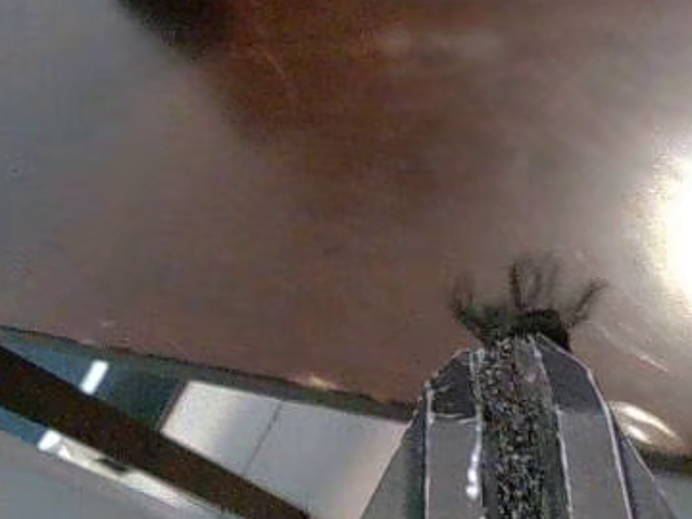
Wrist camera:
The depth of the point at [398, 320] exceeds that of the point at [454, 471] by 11.3 centimeters.
Comparing the point at [91, 337] with the point at [493, 418], the nearer to the camera is the point at [493, 418].
Of the two, the point at [68, 10] and the point at [554, 45], the farther is the point at [68, 10].
The estimated distance from the point at [454, 471] to the point at [493, 418] is 0.9 centimeters.
